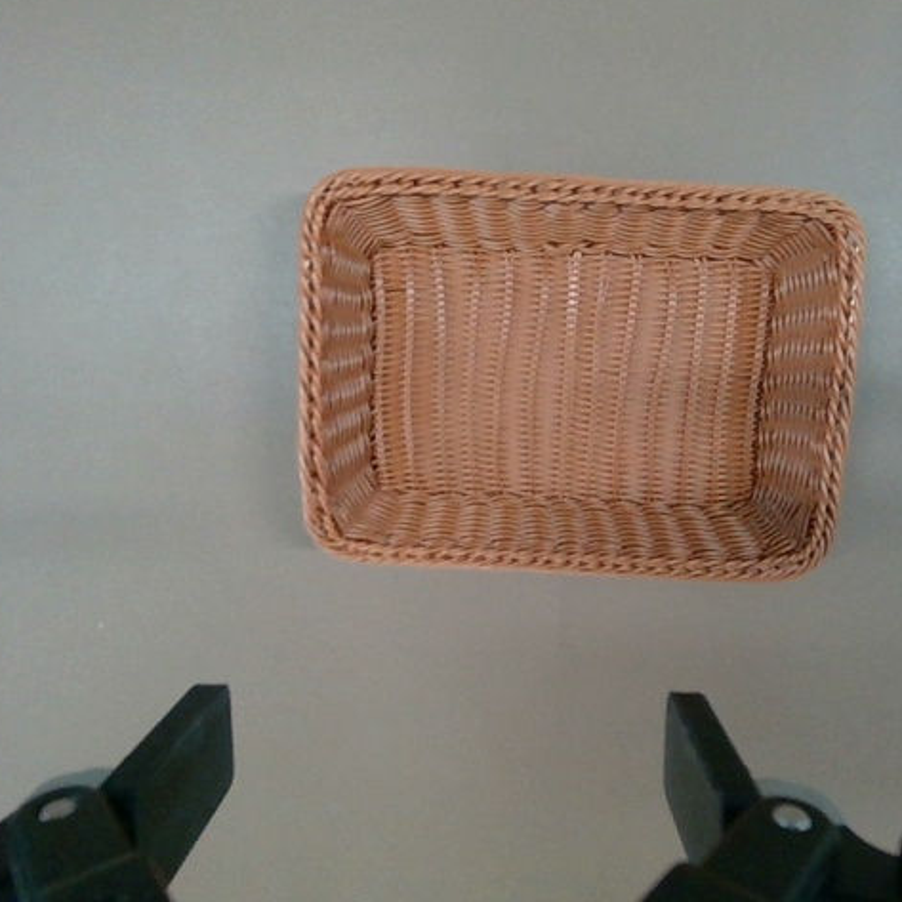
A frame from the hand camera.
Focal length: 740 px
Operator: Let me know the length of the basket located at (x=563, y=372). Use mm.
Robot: 343 mm
